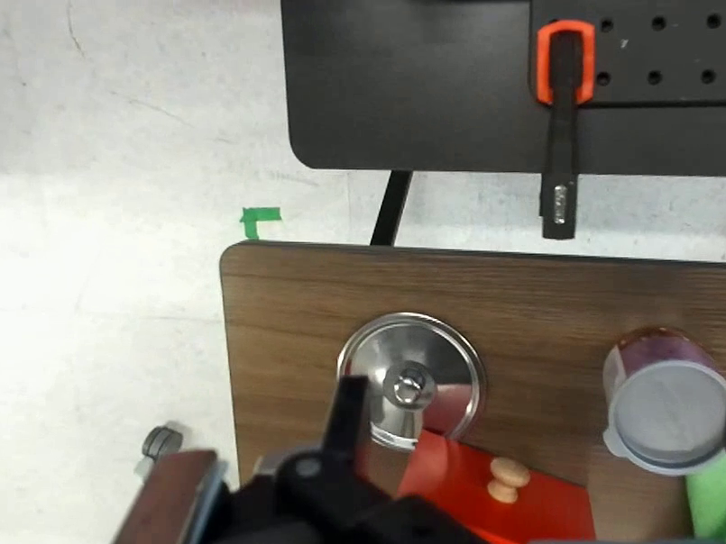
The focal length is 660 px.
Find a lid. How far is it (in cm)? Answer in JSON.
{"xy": [418, 361], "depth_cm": 41.3}
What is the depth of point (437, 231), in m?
1.113
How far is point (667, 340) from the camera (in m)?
0.364
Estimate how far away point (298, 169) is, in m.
1.131
